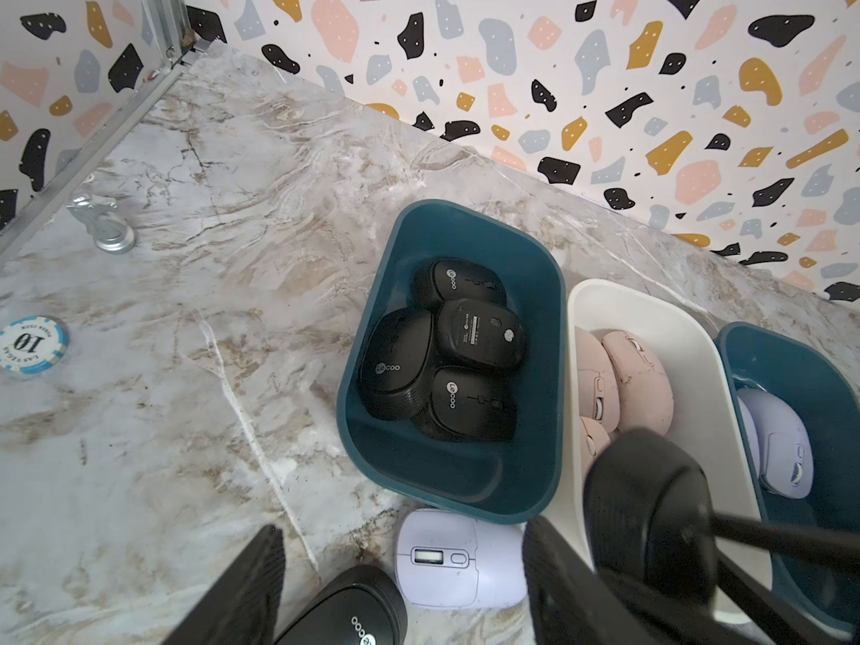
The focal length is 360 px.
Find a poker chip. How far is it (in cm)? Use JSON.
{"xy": [30, 343], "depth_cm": 26.0}
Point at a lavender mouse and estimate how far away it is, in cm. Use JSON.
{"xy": [458, 558], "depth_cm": 24.2}
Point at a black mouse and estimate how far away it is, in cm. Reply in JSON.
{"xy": [351, 614], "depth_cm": 22.0}
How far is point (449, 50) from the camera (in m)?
0.43
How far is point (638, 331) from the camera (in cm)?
38.5
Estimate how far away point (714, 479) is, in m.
0.31
